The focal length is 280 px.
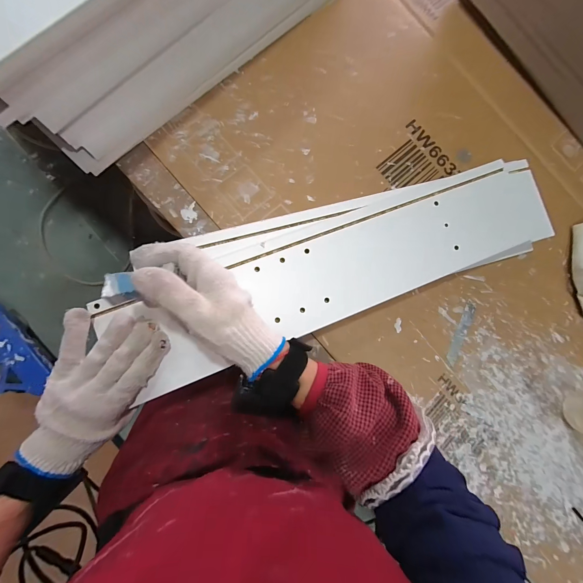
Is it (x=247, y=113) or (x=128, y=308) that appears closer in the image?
(x=128, y=308)

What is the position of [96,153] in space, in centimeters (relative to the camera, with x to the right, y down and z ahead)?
(-24.2, -17.1, 35.0)

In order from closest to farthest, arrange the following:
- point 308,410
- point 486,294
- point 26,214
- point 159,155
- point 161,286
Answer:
point 161,286 < point 308,410 < point 159,155 < point 486,294 < point 26,214

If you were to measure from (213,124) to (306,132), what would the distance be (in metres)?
0.137

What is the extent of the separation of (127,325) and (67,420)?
0.098 metres

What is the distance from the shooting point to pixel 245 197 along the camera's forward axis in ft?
1.323

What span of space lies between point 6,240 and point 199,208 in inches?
44.85

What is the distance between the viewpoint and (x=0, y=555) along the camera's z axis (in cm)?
23.6

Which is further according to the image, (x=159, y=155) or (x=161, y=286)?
(x=159, y=155)

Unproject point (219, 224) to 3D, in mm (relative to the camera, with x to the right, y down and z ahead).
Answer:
(-101, -94, 395)

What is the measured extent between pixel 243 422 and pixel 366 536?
18.5 centimetres

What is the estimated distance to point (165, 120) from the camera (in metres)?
0.397

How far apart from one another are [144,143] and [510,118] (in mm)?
602

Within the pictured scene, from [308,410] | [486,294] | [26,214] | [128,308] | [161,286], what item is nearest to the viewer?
[161,286]

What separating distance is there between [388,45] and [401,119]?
130mm

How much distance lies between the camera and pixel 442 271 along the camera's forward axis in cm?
36.3

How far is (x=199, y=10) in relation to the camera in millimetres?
335

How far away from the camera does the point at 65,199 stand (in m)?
1.067

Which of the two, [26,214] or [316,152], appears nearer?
[316,152]

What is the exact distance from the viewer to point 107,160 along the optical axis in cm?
36.7

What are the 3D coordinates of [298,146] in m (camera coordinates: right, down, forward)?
(0.010, -0.217, 0.423)

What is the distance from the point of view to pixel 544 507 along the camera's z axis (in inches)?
15.84

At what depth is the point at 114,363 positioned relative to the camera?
279 mm
